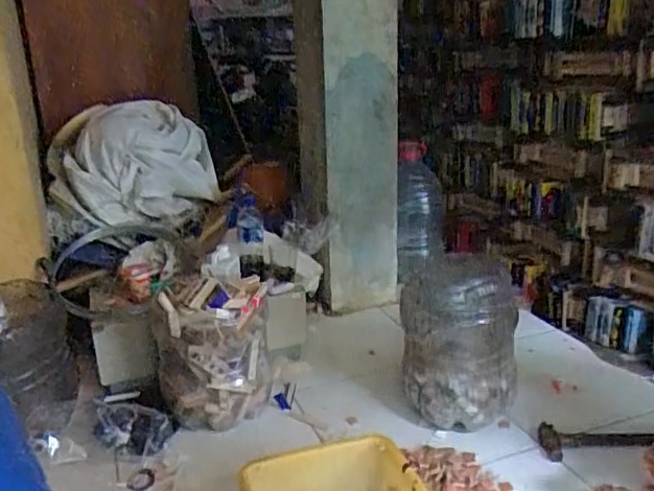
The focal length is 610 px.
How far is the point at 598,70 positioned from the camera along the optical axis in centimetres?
180.0

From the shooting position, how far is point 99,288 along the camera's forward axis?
4.705 feet

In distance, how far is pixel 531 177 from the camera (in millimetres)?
2116

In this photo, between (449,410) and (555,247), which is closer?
(449,410)

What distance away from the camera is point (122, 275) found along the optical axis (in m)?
1.442

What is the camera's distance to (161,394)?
4.256 feet

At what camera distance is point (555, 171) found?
2.007m

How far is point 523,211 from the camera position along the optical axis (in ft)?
7.207

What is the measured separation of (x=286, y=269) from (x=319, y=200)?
11.01 inches

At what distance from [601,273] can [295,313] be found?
0.993 m

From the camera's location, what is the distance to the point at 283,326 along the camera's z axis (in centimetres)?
147.8

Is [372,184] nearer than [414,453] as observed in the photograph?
No

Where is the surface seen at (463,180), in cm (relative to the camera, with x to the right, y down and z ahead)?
(59.4, -28.4, 264.0)

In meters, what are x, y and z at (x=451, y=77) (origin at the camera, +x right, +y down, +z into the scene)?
(0.507, -0.681, 2.462)

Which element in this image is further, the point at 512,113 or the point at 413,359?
the point at 512,113

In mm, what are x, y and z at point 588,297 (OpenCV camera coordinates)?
(807, 160, 1870)

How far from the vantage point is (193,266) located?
1393 mm

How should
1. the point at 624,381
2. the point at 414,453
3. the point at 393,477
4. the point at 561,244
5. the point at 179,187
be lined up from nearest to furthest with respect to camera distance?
the point at 393,477 < the point at 414,453 < the point at 624,381 < the point at 179,187 < the point at 561,244

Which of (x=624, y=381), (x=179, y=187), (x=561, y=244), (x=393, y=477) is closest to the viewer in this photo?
(x=393, y=477)

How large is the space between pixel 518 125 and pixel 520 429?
129.6cm

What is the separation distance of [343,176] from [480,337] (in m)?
0.693

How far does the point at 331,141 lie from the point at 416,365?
702 mm

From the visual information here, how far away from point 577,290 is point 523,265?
258 millimetres
